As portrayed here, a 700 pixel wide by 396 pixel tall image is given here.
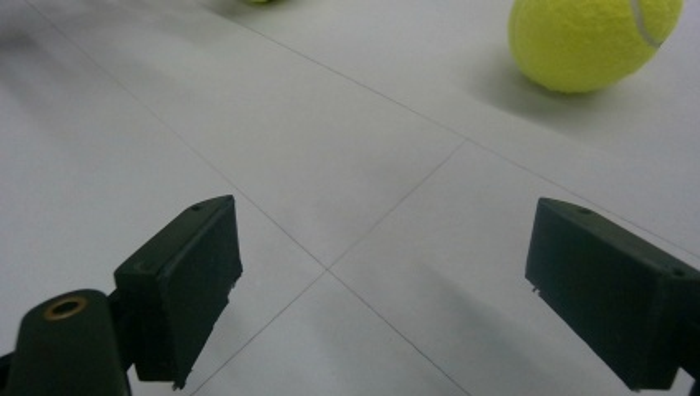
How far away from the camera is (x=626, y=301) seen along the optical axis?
2.60 inches

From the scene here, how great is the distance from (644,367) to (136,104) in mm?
241

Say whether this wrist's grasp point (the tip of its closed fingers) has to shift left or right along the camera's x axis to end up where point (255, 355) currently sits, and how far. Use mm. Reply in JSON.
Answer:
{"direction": "left", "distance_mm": 40}

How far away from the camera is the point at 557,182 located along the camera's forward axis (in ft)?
0.499

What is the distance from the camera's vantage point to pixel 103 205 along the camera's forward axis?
0.161 meters

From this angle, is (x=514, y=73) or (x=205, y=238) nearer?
(x=205, y=238)

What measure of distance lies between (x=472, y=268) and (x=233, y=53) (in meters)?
0.199

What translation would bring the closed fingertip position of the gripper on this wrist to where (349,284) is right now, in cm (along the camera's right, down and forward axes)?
(-0.9, 2.3, 1.8)

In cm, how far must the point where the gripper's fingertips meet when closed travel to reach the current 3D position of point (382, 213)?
3.6

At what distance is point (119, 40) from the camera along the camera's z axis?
25.5cm

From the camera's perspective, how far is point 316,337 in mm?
119

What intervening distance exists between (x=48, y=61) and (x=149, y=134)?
0.412 ft

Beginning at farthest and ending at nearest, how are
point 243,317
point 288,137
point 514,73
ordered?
point 514,73 > point 288,137 > point 243,317

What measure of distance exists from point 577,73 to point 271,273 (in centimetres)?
15.8

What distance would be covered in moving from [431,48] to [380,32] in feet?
0.127

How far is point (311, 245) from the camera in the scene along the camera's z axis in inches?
5.55

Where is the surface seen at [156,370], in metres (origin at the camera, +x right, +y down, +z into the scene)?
(-0.036, 0.032, 0.066)

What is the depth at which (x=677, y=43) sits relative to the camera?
0.209 meters

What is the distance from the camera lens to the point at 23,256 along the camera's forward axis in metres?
0.146

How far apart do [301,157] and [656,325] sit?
0.456 feet

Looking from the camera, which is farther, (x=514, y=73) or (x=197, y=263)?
(x=514, y=73)

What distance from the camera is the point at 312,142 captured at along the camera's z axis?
0.176 m

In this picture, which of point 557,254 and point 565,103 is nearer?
point 557,254

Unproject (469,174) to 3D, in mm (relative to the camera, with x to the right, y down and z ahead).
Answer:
(53, -11, 158)

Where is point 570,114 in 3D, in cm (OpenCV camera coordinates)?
(11.1, -4.2, 17.7)

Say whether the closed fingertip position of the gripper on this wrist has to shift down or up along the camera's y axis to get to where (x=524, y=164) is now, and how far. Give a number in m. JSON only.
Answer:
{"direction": "up", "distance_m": 0.024}

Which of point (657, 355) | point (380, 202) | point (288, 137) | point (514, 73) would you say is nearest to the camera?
point (657, 355)
